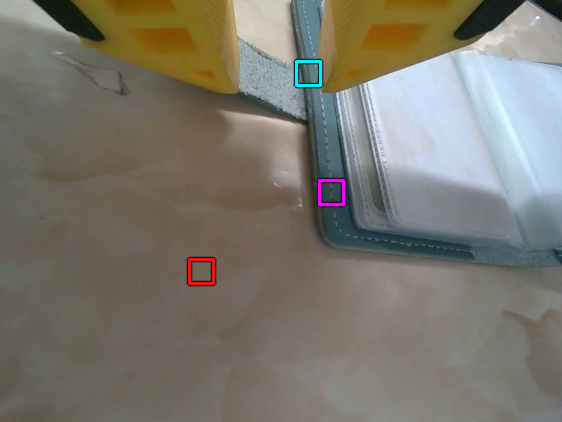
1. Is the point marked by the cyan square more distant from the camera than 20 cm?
No.
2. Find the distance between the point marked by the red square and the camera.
7.5 cm.
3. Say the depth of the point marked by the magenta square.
9.5 cm.
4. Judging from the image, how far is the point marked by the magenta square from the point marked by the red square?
4.1 cm.
